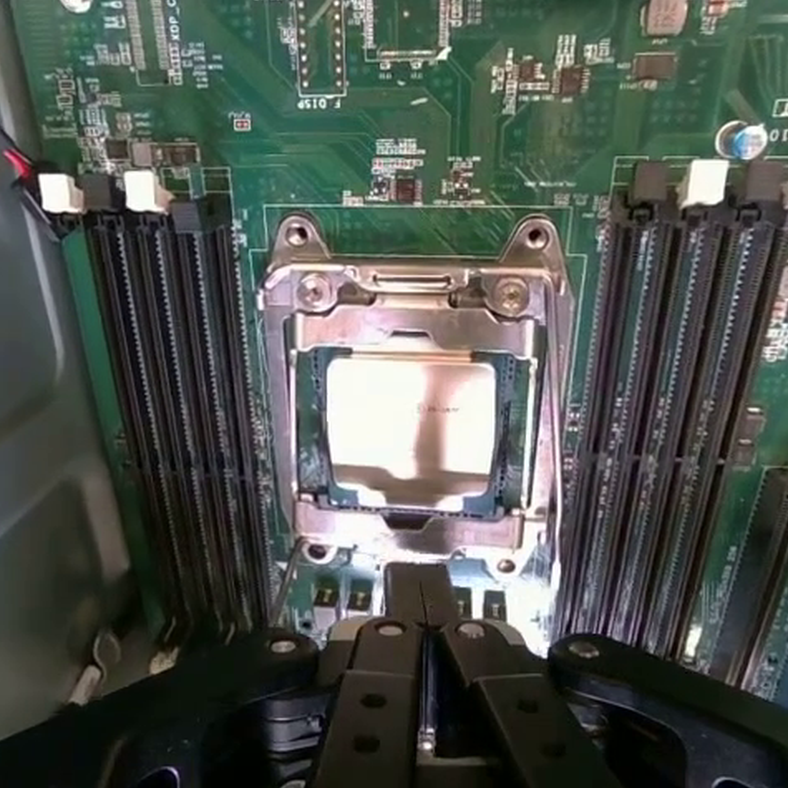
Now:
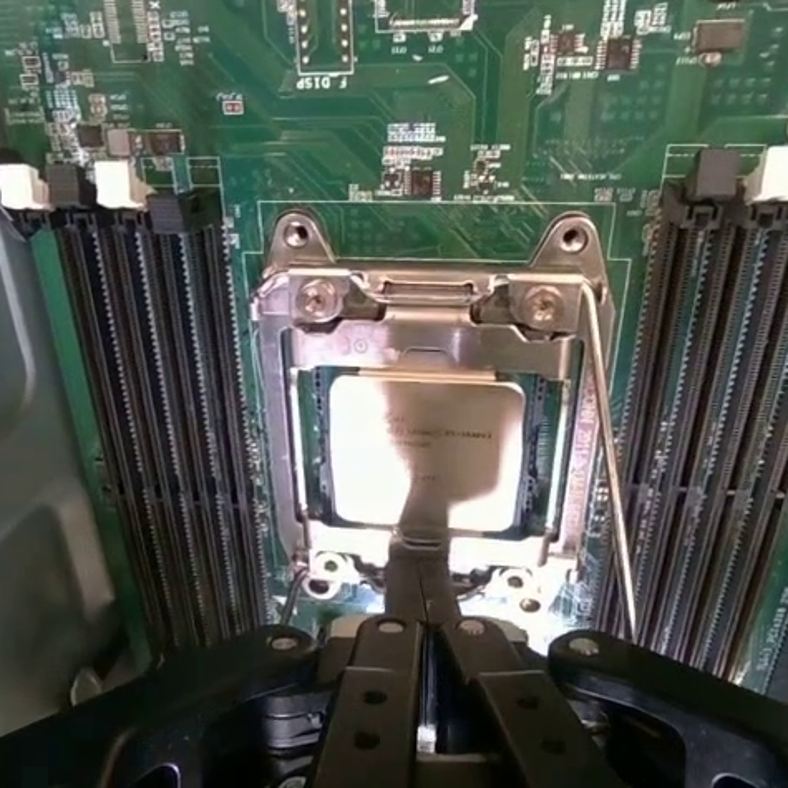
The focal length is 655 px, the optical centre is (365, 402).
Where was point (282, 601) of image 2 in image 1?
[284, 566]
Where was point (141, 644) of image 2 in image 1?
[155, 609]
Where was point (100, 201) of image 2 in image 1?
[128, 205]
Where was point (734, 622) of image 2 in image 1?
[686, 579]
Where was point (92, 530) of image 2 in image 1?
[110, 503]
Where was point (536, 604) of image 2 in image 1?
[512, 565]
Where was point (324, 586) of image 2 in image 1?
[321, 551]
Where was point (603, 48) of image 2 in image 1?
[557, 76]
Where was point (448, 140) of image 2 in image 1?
[428, 152]
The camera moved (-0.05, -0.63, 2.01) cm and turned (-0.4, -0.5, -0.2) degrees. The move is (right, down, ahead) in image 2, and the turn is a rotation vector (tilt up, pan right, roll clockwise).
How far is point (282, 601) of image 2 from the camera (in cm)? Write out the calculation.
Same point in image 1: (284, 566)
Lens distortion: small
Corrected for the turn = (284, 566) rotated by (0.4, 0.5, 0.2) degrees = (289, 561)
Disparity in y = 561 - 601 = -40 px
Pixels from centre = 561 - 402 = 159 px
Depth = (focal length · move down - pixels from centre · move ahead) / disparity = (655 · (-0.63) - 159 · 2.01) / (-40) = (-412.65 - 319.59) / (-40) = -732.24 / (-40) = 18.3 cm
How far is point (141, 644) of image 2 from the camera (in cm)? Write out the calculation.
Same point in image 1: (155, 609)
Lens distortion: small
Corrected for the turn = (155, 609) rotated by (0.4, 0.5, 0.2) degrees = (161, 603)
Disparity in y = 603 - 644 = -41 px
Pixels from centre = 603 - 402 = 201 px
Depth = (focal length · move down - pixels from centre · move ahead) / disparity = (655 · (-0.63) - 201 · 2.01) / (-41) = (-412.65 - 404.01) / (-41) = -816.66 / (-41) = 19.9 cm
